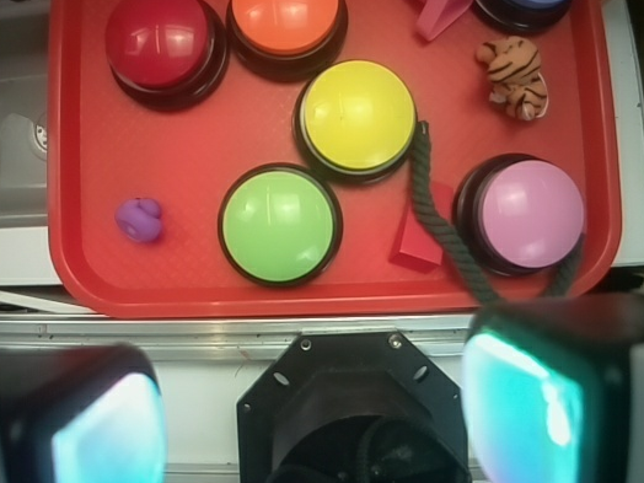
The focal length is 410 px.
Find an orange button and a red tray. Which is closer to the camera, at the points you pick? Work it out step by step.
Orange button: at (288, 6), depth ~ 27.2 cm
Red tray: at (79, 73), depth ~ 31.6 cm
Compare the depths: 27.2 < 31.6
Answer: orange button
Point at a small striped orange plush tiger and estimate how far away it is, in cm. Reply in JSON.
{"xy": [515, 78], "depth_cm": 25.8}
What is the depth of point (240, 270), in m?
0.287
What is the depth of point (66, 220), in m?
0.305
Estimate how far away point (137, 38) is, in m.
0.278
